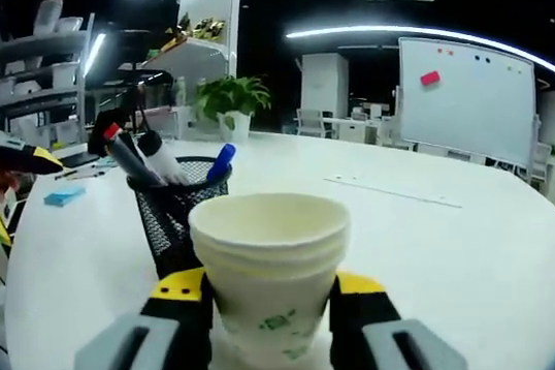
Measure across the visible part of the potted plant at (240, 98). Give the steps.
Actual size ~ 28.3 cm
Endpoints: (213, 120), (262, 82)
Apparent size = sqrt((262 - 213)**2 + (120 - 82)**2) = 62 px
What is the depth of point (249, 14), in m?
3.157
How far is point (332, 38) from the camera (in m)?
4.474
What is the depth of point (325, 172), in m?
0.515
